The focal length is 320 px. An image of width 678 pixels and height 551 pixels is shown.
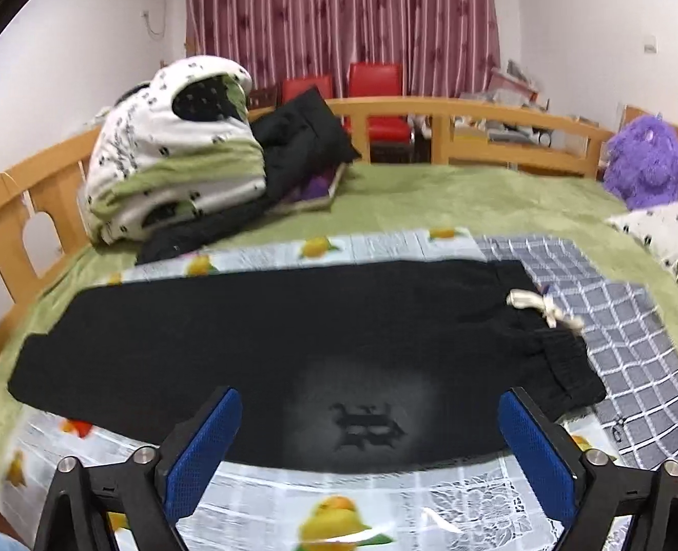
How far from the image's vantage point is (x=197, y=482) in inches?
2.77

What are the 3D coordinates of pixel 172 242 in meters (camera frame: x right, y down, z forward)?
(-0.393, -0.084, 0.674)

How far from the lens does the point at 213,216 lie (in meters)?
0.697

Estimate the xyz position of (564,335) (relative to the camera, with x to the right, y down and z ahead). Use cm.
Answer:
(27.2, 6.8, 31.1)

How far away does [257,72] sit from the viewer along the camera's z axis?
199.3 cm

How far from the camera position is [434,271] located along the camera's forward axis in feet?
1.582

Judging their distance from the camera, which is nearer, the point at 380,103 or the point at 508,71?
the point at 380,103

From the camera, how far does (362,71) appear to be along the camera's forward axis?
186.5cm

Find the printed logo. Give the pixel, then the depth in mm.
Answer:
(367,425), 281 mm

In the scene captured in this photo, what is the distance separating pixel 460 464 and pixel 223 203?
0.684 meters

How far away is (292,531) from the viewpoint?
20.8 cm

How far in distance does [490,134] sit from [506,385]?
69.12 inches

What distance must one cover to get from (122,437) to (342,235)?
0.516 m

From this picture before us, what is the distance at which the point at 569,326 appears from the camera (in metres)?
0.323

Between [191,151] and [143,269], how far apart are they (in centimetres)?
28.6

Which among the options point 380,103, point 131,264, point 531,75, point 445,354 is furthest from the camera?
point 531,75

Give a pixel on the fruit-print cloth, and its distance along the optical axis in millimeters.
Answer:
(365,510), 221 millimeters

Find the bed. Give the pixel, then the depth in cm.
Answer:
[467,197], 80.0 cm

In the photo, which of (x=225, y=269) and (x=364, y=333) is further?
(x=225, y=269)

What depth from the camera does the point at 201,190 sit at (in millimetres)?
666
